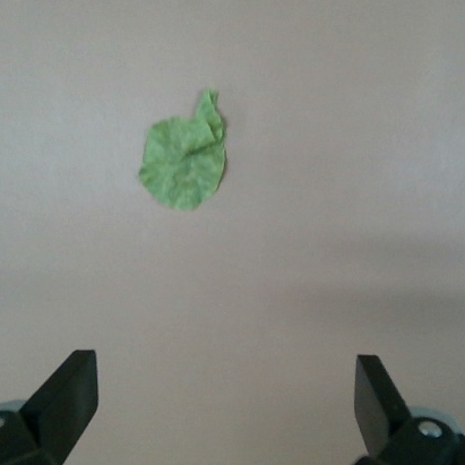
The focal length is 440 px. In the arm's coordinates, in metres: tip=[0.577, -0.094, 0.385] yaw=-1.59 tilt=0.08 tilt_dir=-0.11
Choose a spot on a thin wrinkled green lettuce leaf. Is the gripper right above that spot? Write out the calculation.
Thin wrinkled green lettuce leaf: at (184, 154)
Going straight down, the gripper lands at: (245, 257)
Error right in the picture ≈ -0.070 m
Error up in the picture ≈ 0.129 m
Picture right, in the arm's axes = (cos(yaw), sin(yaw)) = (cos(-1.59), sin(-1.59)) = (-0.019, -1.000)
Picture up, in the arm's axes = (-sin(yaw), cos(yaw)) = (1.000, -0.019)
Move = error right × picture right + error up × picture up = -0.070 × (-0.019, -1.000) + 0.129 × (1.000, -0.019) = (0.130, 0.068) m
New position = tip + move = (0.577, -0.094) + (0.130, 0.068) = (0.707, -0.026) m
Length of the move = √(0.130² + 0.068²) = 0.147 m
Lined up (within 0.02 m)? 0.147 ≥ 0.02, so no
